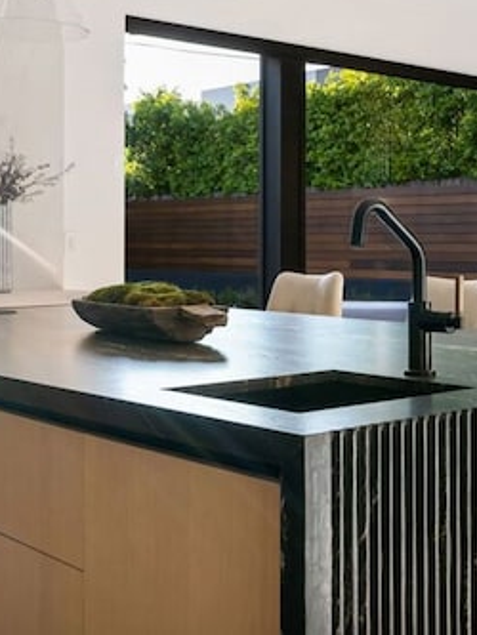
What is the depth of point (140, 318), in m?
2.15
